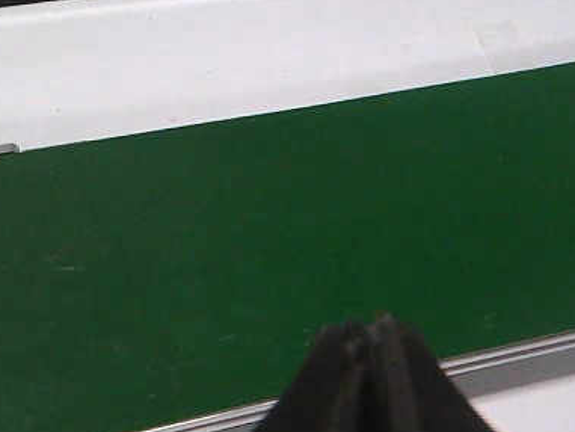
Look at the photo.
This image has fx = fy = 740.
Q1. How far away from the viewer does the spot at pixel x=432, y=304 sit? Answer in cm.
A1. Somewhere near 32.7 cm.

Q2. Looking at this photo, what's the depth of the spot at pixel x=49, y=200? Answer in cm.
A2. Its depth is about 36.1 cm.

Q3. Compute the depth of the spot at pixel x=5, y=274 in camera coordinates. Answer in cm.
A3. Close to 34.3 cm.

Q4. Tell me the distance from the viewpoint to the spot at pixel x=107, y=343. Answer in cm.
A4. Looks like 32.4 cm.

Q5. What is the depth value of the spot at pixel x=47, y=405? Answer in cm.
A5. Its depth is about 31.2 cm.

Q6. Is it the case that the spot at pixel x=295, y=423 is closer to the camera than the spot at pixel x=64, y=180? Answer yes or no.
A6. yes

